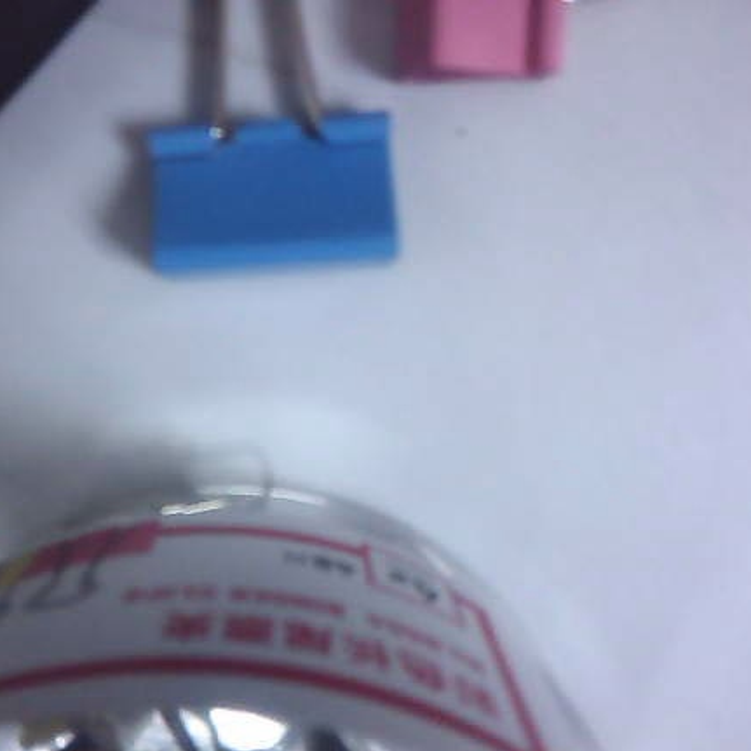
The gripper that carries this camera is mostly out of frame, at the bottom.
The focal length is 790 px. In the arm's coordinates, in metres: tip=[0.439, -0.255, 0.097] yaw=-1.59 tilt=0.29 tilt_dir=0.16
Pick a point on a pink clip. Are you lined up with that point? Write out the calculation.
Pink clip: pixel (450, 39)
Spot straight below the gripper: (216, 715)
Offset right in the image ≈ 0.023 m
Offset up in the image ≈ 0.076 m
Image right, in the arm's axes = (cos(yaw), sin(yaw)) = (cos(-1.59), sin(-1.59)) = (-0.019, -1.000)
Image up, in the arm's axes = (-sin(yaw), cos(yaw)) = (1.000, -0.019)
Move = offset right × image right + offset up × image up = 0.023 × (-0.019, -1.000) + 0.076 × (1.000, -0.019) = (0.076, -0.024) m
New position = tip + move = (0.439, -0.255) + (0.076, -0.024) = (0.515, -0.279) m
Distance to move = √(0.076² + (-0.024)²) = 0.080 m
Lined up (within 0.02 m)? 0.080 ≥ 0.02, so no
